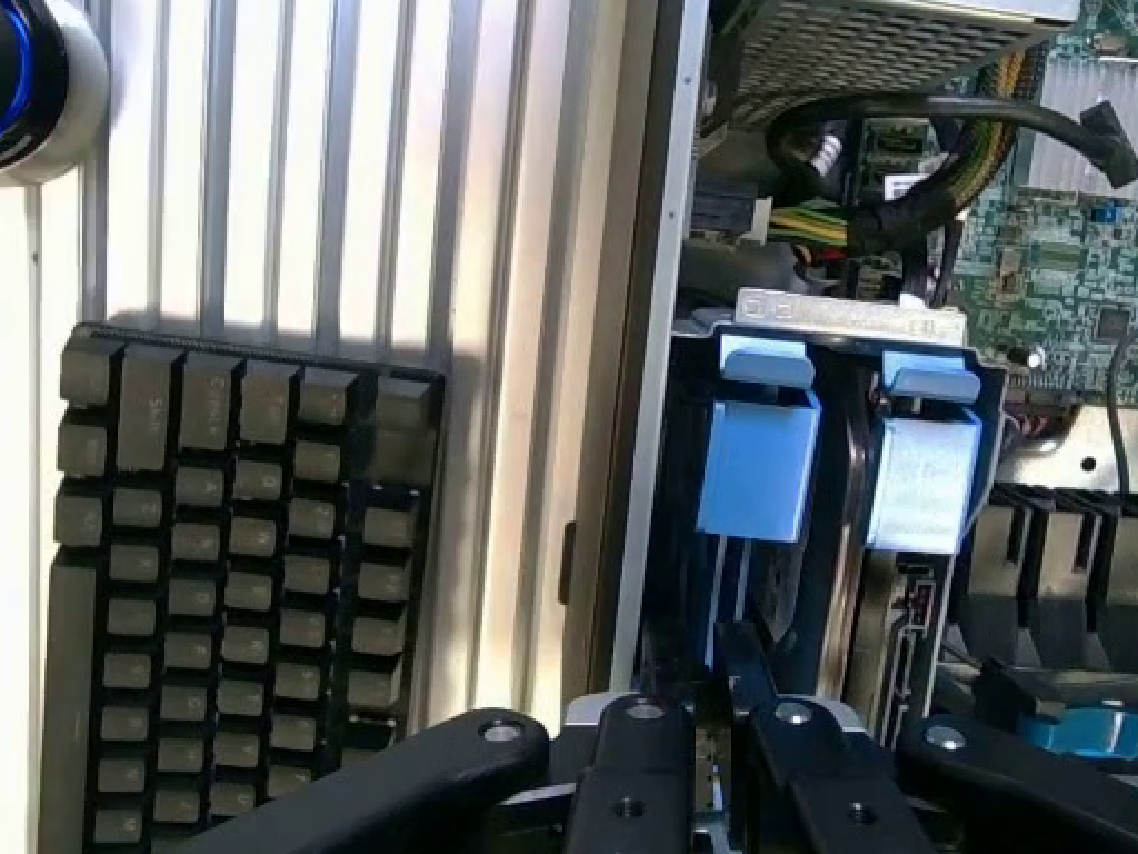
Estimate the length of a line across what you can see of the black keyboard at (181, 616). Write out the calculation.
True size: about 11.8 cm
Edge pixels: (51, 610), (417, 628)
Size in the image = sqrt((417 - 51)^2 + (628 - 610)^2) = 366 px
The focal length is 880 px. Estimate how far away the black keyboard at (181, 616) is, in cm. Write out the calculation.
Distance = focal length * true size / size in the image = 880 * 11.8 / 366 = 28.4 cm
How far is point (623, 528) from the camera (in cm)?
14.9
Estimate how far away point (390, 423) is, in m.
0.28
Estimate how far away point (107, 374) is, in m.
0.27
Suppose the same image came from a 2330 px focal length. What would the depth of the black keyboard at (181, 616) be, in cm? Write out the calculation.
Distance = focal length * true size / size in the image = 2330 * 11.8 / 366 = 75.1 cm
